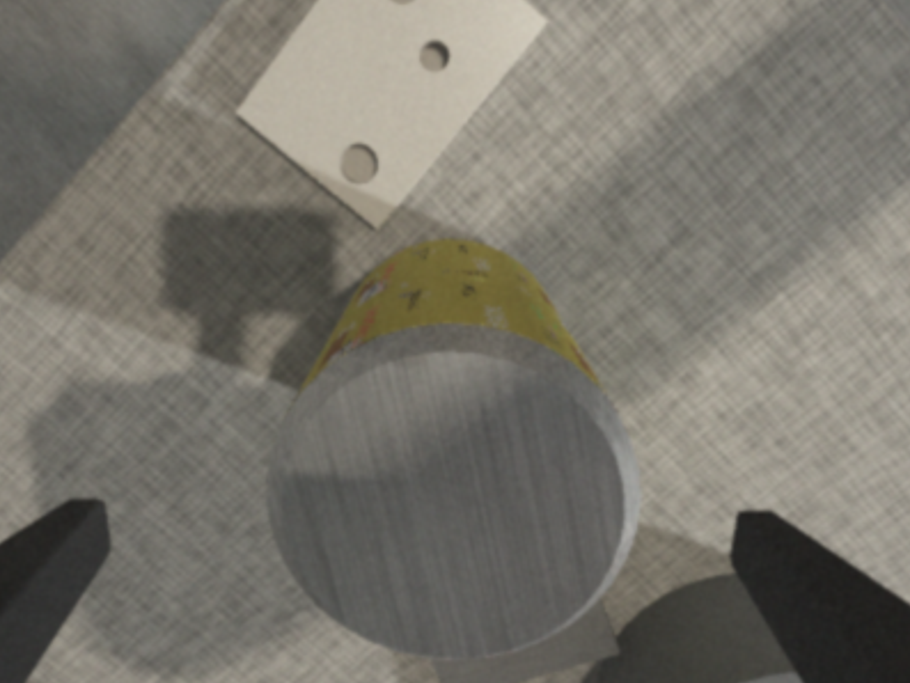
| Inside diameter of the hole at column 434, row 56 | 0.01m |
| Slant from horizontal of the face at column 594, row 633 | 0 deg |
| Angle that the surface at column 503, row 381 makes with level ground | 0 deg |
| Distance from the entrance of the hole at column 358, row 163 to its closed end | 0.01m |
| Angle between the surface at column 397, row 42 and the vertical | 90 deg |
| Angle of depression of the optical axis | 72 deg |
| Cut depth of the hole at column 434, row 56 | 0.01m |
